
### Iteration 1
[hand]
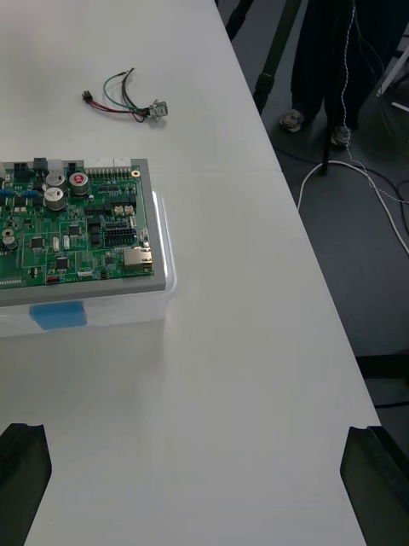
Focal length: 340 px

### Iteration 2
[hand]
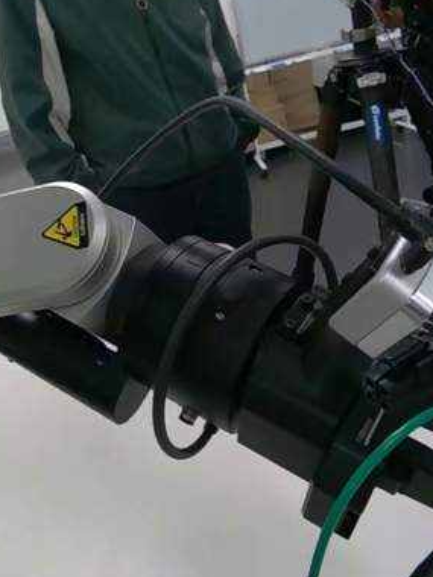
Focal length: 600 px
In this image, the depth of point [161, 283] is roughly 28.9 centimetres.
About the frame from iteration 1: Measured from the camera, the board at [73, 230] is 32.6 centimetres away.
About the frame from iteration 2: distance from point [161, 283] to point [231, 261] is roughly 3.6 centimetres
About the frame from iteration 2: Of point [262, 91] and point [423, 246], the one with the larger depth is point [262, 91].
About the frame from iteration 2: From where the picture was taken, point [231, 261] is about 28.0 centimetres away.
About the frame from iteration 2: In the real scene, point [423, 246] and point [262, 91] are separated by 478.9 centimetres, point to point.
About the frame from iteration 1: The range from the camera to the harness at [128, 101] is 64.8 centimetres.
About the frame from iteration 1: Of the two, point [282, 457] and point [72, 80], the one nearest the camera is point [282, 457].
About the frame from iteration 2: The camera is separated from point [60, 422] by 72.5 centimetres.
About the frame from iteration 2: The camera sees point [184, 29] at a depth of 116.2 centimetres.
